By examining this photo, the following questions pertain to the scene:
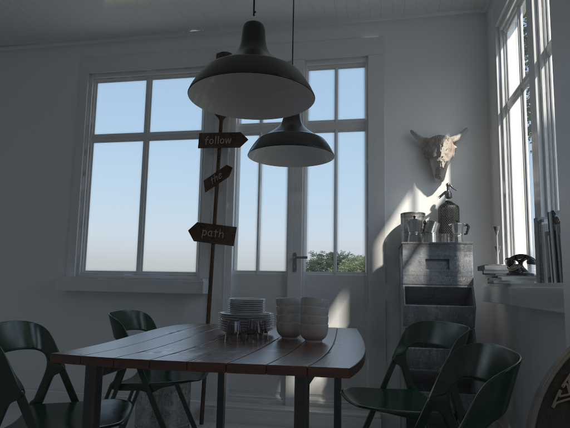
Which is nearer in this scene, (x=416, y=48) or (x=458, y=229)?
(x=458, y=229)

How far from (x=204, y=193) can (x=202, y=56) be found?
4.55 ft

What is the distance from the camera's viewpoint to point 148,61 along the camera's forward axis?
499cm

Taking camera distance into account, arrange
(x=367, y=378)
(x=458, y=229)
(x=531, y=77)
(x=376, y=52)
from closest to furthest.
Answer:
1. (x=531, y=77)
2. (x=458, y=229)
3. (x=367, y=378)
4. (x=376, y=52)

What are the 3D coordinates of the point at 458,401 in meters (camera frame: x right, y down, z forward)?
(0.87, 0.89, 2.46)

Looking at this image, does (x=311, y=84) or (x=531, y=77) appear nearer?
(x=531, y=77)

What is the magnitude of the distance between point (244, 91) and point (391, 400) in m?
1.90

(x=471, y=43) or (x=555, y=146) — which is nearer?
(x=555, y=146)

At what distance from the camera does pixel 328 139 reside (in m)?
4.62

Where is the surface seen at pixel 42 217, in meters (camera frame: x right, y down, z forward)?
(-2.47, -0.06, 5.01)

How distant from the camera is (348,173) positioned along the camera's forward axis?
4549 millimetres

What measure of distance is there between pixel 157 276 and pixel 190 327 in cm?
192

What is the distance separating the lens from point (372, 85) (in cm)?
453

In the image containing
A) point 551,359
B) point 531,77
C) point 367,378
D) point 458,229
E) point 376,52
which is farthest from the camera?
point 376,52

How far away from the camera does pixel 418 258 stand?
365 cm

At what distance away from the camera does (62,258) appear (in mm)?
4908

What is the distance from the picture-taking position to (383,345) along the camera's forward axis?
423cm

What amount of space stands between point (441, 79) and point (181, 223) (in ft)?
9.04

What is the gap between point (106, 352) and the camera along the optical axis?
189 centimetres

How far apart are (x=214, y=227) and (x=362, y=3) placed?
7.83ft

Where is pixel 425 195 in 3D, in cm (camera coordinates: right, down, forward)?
(124, -24, 434)

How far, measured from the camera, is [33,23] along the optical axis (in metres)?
4.83

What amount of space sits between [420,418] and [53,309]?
159 inches
